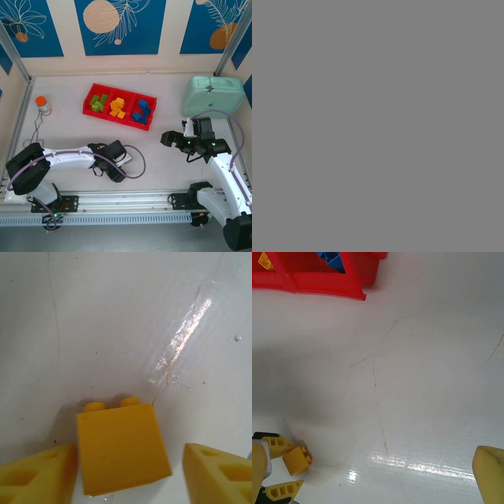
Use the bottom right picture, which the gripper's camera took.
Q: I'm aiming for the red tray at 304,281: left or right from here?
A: Left
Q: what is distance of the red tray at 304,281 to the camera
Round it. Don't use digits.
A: Twenty-six centimetres
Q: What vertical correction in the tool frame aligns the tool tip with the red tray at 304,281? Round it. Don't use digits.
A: Seven centimetres up
